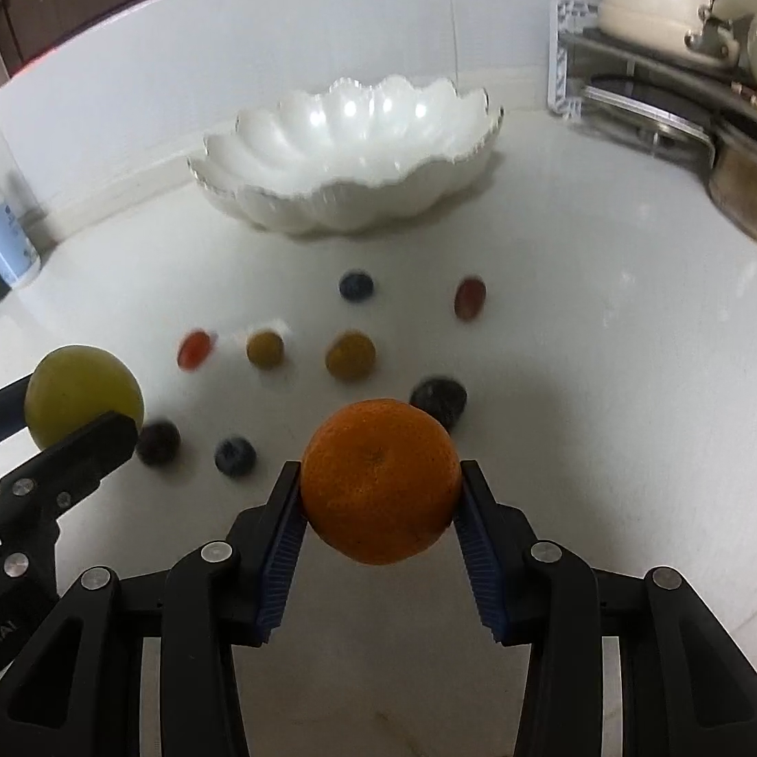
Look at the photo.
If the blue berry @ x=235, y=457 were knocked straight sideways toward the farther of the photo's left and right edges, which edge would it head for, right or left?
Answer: right
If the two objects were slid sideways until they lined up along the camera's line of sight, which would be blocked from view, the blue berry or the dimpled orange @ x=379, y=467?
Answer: the blue berry
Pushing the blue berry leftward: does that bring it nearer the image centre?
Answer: no
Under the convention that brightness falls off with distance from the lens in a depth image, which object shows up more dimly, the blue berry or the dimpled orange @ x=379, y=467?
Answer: the blue berry
